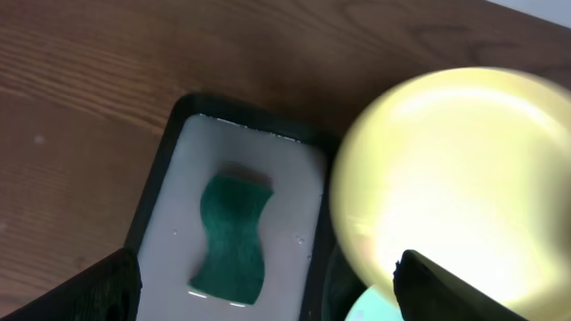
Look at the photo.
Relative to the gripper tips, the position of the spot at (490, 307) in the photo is lower.
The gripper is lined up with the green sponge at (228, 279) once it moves 0.04m to the left and 0.17m down.
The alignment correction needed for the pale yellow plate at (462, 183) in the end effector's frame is 0.14m to the right and 0.06m down.
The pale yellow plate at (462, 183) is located 0.20m from the end effector's fingertips.
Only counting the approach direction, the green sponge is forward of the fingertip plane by 0.15m.
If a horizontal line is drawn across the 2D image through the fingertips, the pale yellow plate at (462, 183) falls above it.
